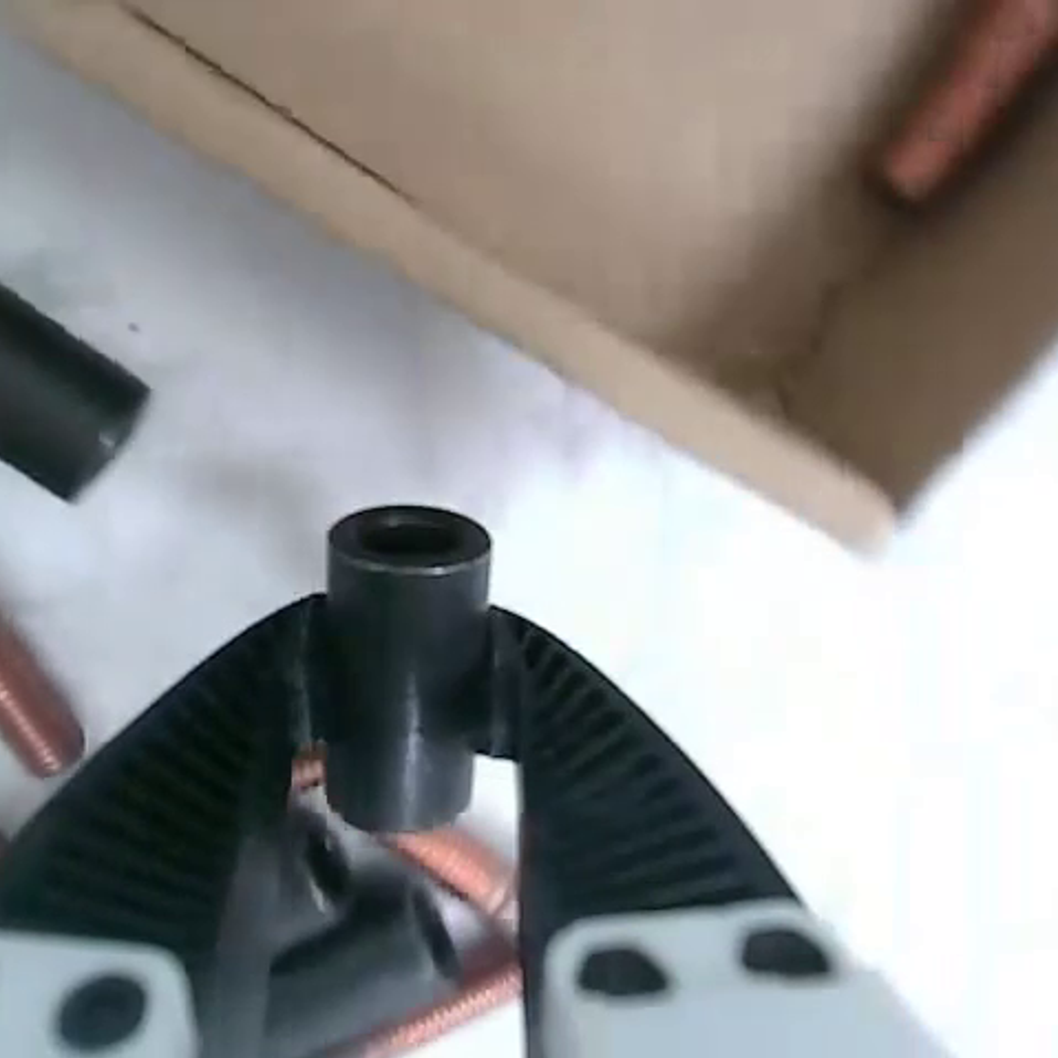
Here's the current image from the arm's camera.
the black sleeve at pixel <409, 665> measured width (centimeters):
2.1
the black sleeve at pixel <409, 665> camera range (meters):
0.114
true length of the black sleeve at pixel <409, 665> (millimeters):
40
